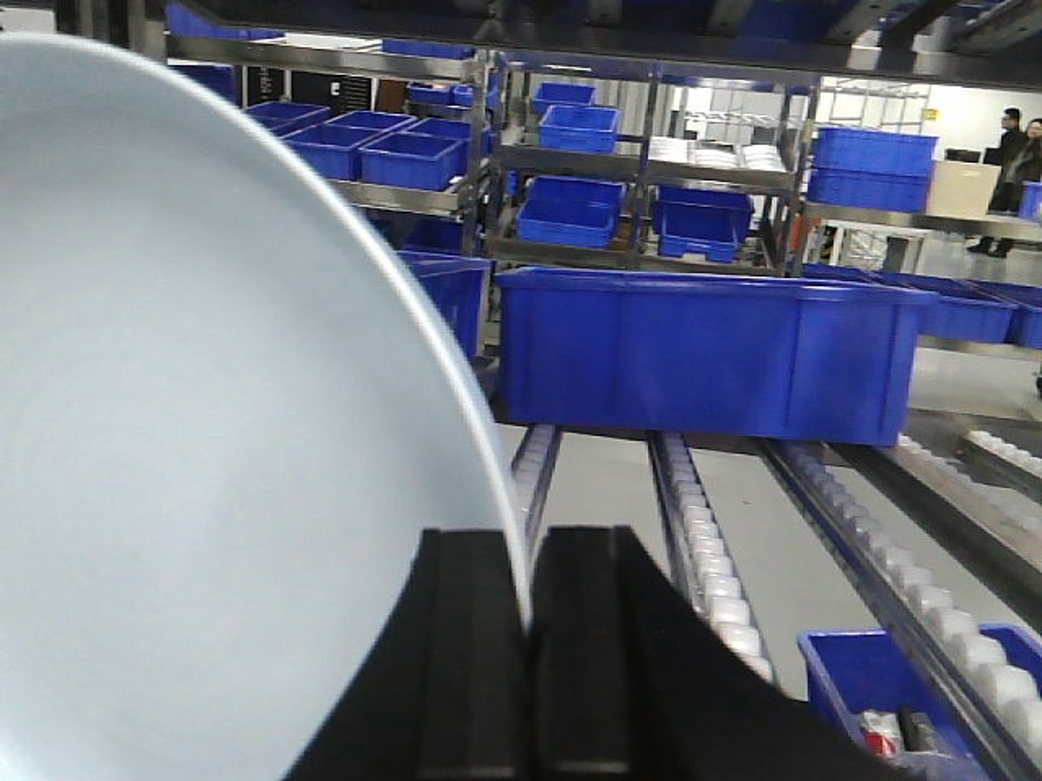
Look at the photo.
Nearer to camera: the plate, or the blue bin at (790, 358)? -> the plate
What would the blue bin at (790, 358) measure tip to tip? -> roughly 17.5 inches
Set the gripper width for the blue bin at (790, 358): how wide is it? -> roughly 6.8 inches
